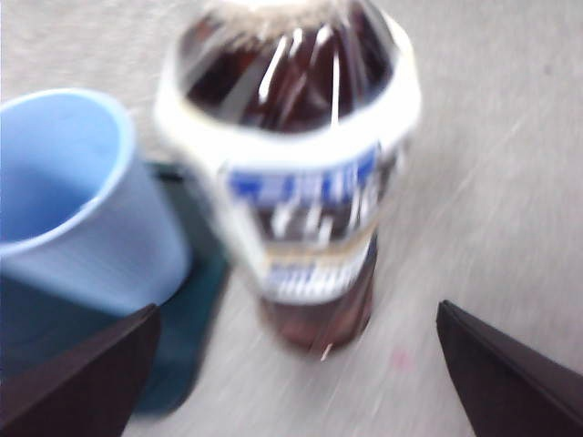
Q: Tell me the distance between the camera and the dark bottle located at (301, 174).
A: Around 0.082 m
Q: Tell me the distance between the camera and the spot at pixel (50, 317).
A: Around 0.244 m
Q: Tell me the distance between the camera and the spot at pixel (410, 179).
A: Around 0.281 m
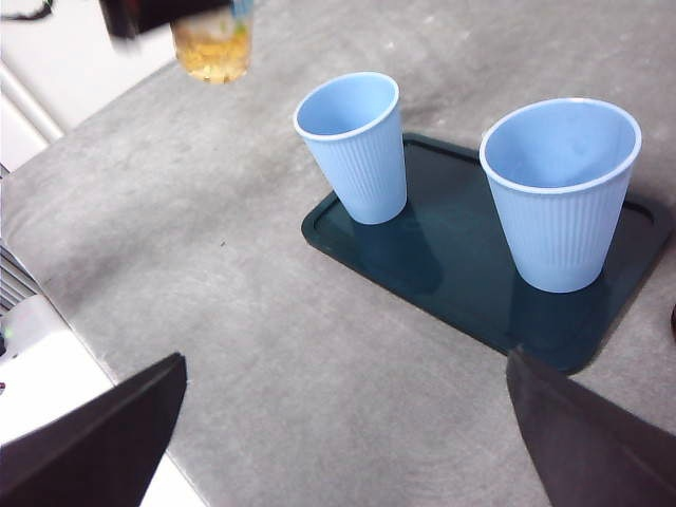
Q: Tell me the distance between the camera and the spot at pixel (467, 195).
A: Around 0.415 m
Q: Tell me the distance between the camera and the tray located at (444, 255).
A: Around 0.380 m
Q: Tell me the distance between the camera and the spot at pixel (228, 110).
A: Around 0.655 m
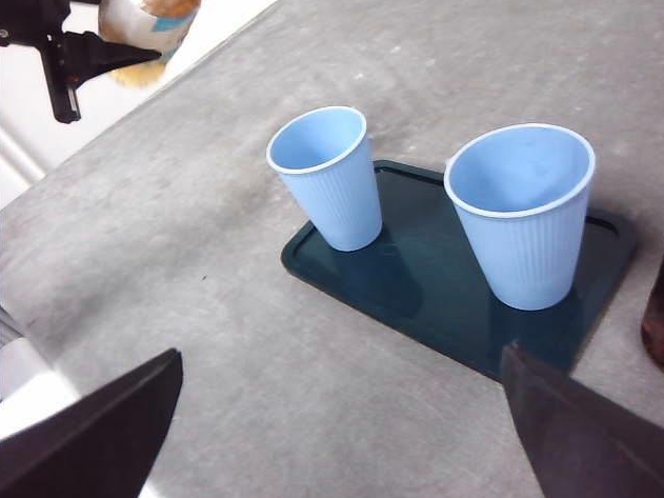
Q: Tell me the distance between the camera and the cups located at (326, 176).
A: Around 0.357 m
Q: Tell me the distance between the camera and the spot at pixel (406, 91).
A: Around 0.589 m
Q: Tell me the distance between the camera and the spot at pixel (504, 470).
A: Around 0.278 m
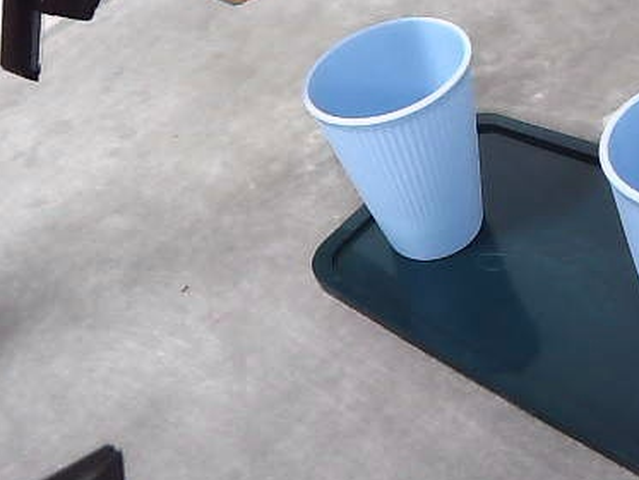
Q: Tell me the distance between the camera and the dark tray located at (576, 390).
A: Around 0.336 m
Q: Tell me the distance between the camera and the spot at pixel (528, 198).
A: Around 0.433 m
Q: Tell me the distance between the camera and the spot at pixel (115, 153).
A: Around 0.635 m
